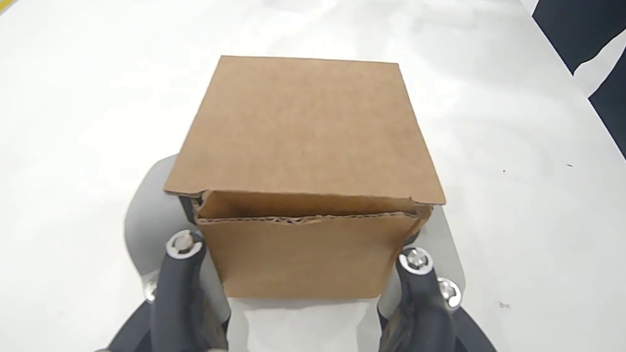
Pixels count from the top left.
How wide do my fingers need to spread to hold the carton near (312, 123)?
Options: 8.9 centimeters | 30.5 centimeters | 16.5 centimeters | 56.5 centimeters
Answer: 8.9 centimeters
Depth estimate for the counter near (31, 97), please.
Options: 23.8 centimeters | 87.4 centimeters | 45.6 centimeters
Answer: 23.8 centimeters
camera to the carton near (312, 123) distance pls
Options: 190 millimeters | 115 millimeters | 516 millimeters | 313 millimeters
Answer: 115 millimeters
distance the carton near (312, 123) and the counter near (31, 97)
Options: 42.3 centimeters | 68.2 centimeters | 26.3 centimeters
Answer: 26.3 centimeters
